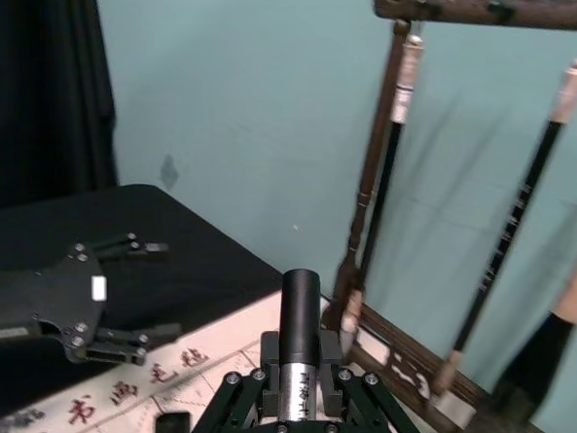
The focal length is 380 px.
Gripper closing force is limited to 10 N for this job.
> Relative to the point at [301, 330], how far back does pixel [157, 290] sit? Tell me briefly.
Around 0.324 m, I think.
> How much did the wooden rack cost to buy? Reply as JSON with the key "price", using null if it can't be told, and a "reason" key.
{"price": null, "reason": "The photo does not show what the rack cost."}
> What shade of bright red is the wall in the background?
It isn't red; it's light blue-green.
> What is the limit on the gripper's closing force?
10 N
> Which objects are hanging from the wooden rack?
Long-handled brushes
